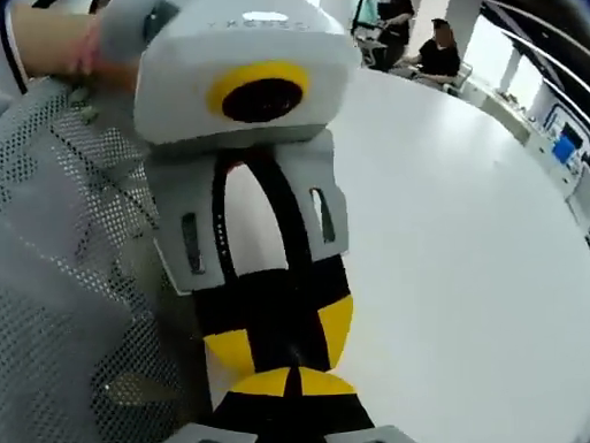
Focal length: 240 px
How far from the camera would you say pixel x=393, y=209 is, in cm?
Roughly 23.2 cm from the viewpoint.
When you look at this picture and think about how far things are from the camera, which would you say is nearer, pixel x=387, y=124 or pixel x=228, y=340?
That's pixel x=228, y=340.
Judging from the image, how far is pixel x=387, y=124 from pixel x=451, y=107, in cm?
The distance is about 44.8 cm.
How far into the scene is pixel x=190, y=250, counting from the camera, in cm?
About 10.1 cm.
